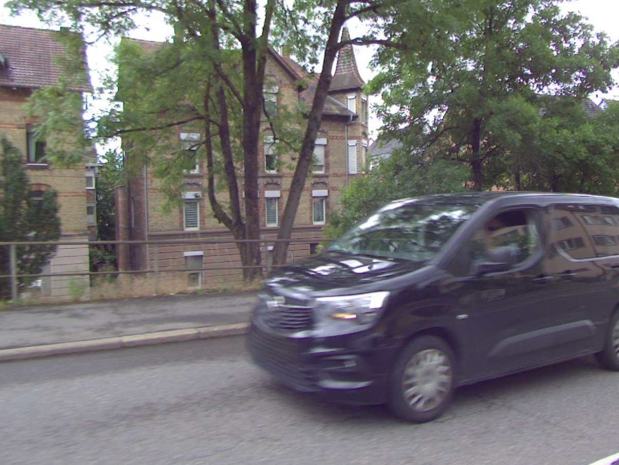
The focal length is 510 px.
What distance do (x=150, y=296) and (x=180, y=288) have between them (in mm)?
618

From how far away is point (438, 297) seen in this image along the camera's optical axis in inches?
160

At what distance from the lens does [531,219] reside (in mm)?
5223

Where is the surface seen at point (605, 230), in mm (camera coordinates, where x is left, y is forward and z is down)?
(-3275, 5654, -18)

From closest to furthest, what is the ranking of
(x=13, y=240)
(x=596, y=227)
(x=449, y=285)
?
(x=449, y=285), (x=596, y=227), (x=13, y=240)

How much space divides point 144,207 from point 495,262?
2620cm

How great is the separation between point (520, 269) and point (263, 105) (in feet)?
38.8

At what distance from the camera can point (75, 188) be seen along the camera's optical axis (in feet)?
86.1

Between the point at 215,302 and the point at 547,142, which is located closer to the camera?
the point at 215,302

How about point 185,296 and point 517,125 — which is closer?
point 185,296

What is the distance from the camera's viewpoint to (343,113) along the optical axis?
33.1m

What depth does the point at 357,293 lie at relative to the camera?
4.28 meters

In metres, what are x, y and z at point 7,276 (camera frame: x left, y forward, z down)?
(5.01, 8.38, 0.70)

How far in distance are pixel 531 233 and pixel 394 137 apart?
48.9ft

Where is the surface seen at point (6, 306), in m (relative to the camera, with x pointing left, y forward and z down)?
(4.16, 6.97, 0.98)

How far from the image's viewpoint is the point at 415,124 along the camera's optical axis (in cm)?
2128

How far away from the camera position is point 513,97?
13.8 metres

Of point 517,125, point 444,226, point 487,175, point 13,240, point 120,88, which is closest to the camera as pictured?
point 444,226

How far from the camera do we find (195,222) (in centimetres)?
2924

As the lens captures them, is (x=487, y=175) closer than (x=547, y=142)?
No

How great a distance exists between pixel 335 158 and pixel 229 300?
84.8 feet

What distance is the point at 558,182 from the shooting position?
1860 cm

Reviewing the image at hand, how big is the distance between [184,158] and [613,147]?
13494 mm
